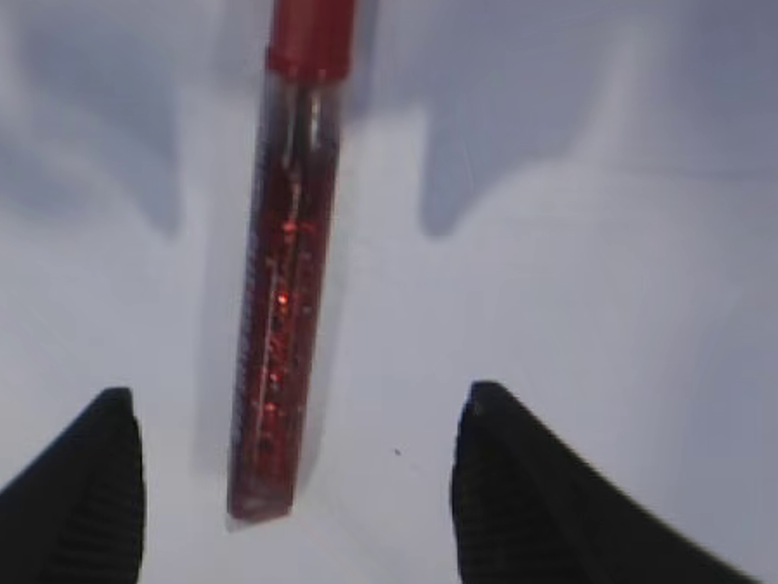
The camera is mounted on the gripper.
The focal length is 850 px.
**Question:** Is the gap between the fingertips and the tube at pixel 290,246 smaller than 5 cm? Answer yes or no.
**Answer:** yes

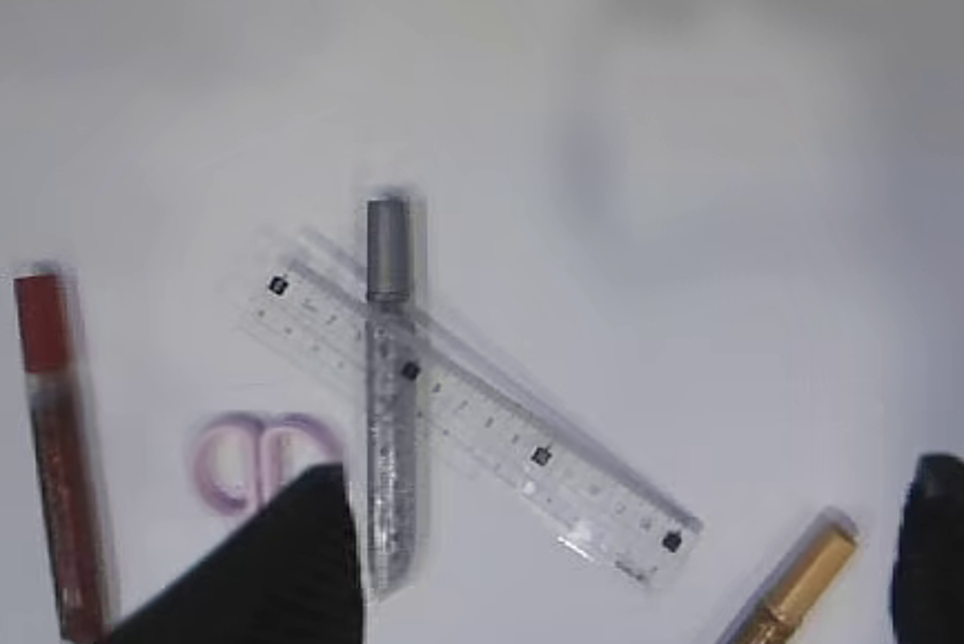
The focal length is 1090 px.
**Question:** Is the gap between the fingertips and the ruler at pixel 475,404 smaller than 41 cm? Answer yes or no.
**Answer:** yes

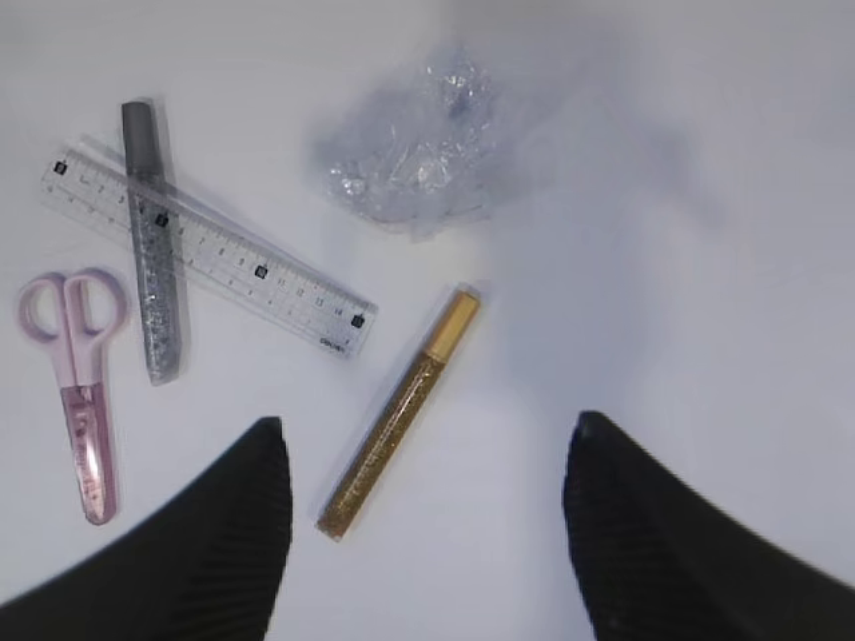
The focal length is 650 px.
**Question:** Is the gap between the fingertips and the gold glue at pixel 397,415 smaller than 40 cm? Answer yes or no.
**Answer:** yes

